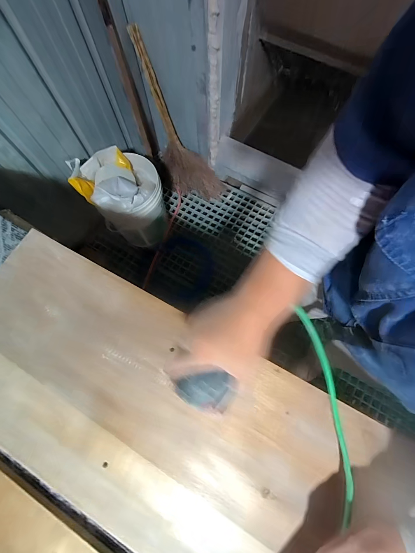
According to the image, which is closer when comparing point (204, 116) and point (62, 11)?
point (62, 11)

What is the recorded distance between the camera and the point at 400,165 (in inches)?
8.06

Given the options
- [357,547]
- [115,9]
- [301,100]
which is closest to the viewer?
[357,547]

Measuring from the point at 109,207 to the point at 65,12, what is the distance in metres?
0.62

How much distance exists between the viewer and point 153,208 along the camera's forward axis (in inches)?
42.68

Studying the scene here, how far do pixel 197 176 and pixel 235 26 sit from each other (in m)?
0.64

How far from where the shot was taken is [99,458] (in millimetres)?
386

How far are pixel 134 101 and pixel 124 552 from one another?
4.999ft

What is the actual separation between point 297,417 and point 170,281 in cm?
98.9

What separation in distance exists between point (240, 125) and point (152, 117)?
52.7cm

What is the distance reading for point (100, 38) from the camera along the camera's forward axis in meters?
0.95

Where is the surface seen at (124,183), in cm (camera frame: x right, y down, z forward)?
(-34.3, -38.2, 104.1)

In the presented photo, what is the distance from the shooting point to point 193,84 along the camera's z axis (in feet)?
3.42

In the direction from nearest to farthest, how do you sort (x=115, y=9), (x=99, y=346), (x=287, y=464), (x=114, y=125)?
1. (x=287, y=464)
2. (x=99, y=346)
3. (x=115, y=9)
4. (x=114, y=125)

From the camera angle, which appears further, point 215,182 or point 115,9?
point 215,182

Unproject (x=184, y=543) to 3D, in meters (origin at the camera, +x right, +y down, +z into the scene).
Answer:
(-0.032, 0.374, 0.354)

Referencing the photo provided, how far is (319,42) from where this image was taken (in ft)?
3.11

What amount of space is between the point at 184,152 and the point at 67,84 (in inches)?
22.82

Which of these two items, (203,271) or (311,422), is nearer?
(311,422)

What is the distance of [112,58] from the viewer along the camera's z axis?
1.03 m

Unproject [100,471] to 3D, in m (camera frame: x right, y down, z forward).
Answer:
(-0.161, 0.293, 0.379)

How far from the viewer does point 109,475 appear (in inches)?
14.87

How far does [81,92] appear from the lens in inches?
40.33
